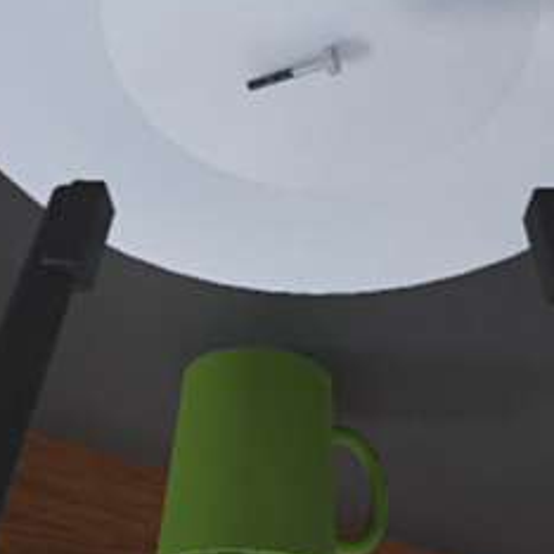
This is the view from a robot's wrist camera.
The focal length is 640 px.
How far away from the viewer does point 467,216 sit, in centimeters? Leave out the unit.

25.2

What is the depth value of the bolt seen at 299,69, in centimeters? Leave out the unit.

19.7

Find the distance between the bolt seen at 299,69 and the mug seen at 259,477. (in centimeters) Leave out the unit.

21.5

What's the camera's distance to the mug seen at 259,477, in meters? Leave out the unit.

0.341

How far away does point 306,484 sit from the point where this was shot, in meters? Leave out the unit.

0.349

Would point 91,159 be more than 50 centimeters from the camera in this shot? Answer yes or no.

no

